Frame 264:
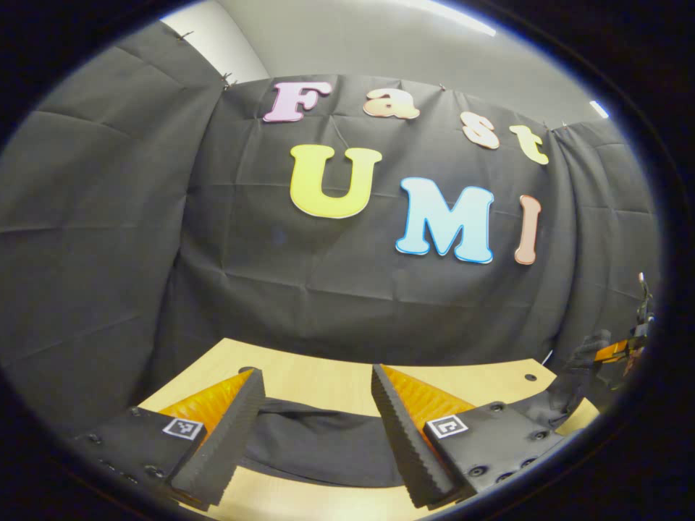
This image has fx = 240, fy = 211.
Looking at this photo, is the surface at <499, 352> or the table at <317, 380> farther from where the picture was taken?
surface at <499, 352>

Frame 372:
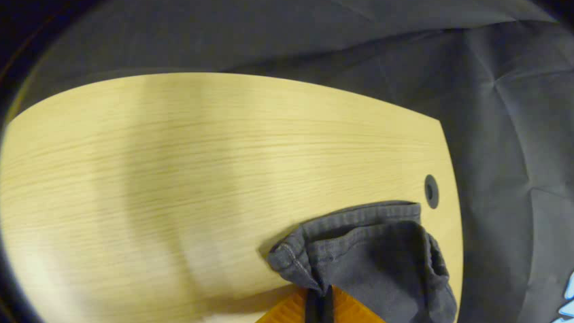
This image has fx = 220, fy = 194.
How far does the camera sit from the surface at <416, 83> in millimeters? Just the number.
719

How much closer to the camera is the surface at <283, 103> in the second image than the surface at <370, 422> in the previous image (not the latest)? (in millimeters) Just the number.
173

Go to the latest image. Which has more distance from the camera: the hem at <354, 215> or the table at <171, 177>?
hem

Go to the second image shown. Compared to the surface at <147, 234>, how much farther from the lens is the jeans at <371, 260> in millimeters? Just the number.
56

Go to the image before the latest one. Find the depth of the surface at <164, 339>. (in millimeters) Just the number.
927

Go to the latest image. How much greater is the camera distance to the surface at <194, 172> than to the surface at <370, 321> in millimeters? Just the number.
77

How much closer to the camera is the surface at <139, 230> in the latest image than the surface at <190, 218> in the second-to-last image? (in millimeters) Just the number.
811

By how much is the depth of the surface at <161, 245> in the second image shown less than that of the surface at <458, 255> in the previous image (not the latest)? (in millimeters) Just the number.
658

